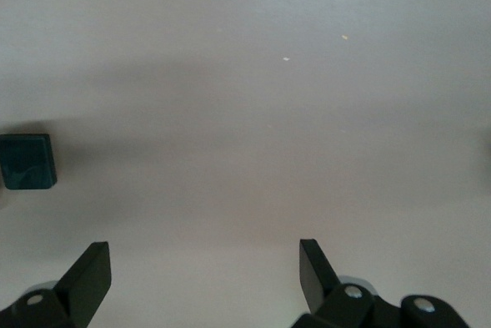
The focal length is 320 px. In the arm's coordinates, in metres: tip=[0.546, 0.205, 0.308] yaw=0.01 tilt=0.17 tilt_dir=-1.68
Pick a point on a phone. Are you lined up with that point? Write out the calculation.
Phone: at (26, 161)
Spot straight below the gripper: (220, 109)
Error right in the picture ≈ -0.282 m
Error up in the picture ≈ -0.069 m
Picture right, in the arm's axes = (cos(yaw), sin(yaw)) = (cos(0.01), sin(0.01)) = (1.000, 0.010)
Picture up, in the arm's axes = (-sin(yaw), cos(yaw)) = (-0.010, 1.000)
Move = error right × picture right + error up × picture up = -0.282 × (1.000, 0.010) + (-0.069) × (-0.010, 1.000) = (-0.281, -0.072) m
Goal = tip + move = (0.546, 0.205) + (-0.281, -0.072) = (0.265, 0.133) m
Distance to move = √((-0.281)² + (-0.072)²) = 0.290 m
Lined up (within 0.02 m)? 0.290 ≥ 0.02, so no
